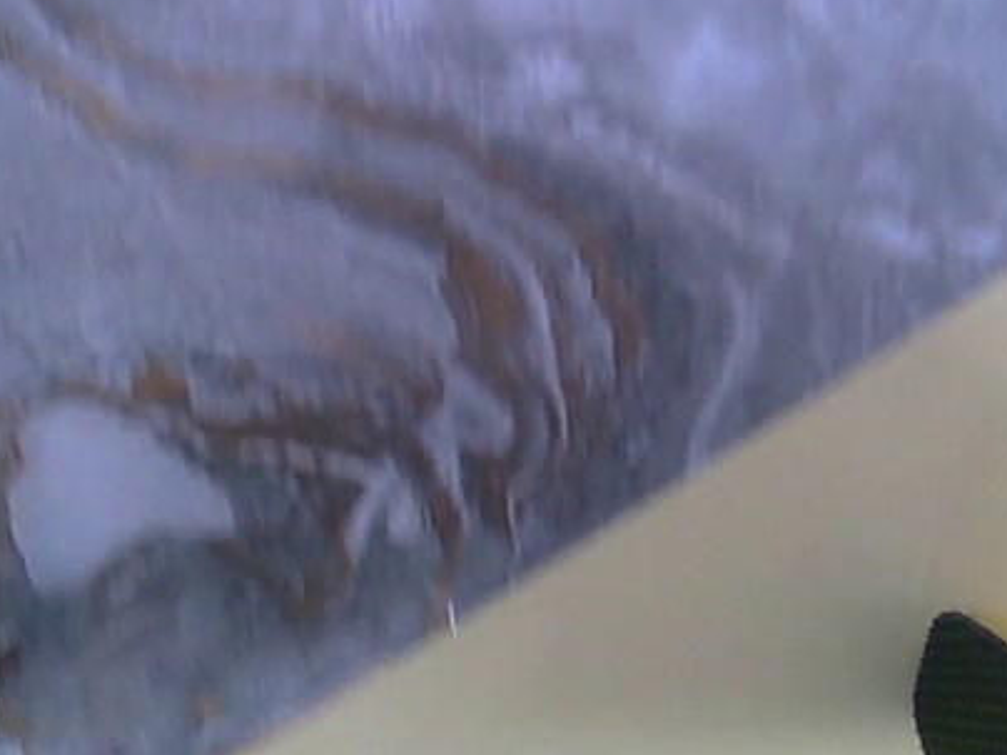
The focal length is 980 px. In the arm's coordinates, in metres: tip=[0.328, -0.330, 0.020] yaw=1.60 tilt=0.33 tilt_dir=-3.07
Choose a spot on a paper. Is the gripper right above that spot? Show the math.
Paper: pixel (676, 716)
Spot straight below the gripper: (450, 656)
Error right in the image: about 0.023 m
Error up in the image: about -0.007 m
Image right, in the arm's axes = (cos(yaw), sin(yaw)) = (cos(1.60), sin(1.60)) = (-0.029, 1.000)
Image up, in the arm's axes = (-sin(yaw), cos(yaw)) = (-1.000, -0.029)
Move = error right * image right + error up * image up = 0.023 * (-0.029, 1.000) + (-0.007) * (-1.000, -0.029) = (0.006, 0.023) m
Target = tip + move = (0.328, -0.330) + (0.006, 0.023) = (0.334, -0.307) m
Distance to move = sqrt(0.006^2 + 0.023^2) = 0.024 m
Lined up (within 0.02 m)? 0.024 >= 0.02, so no
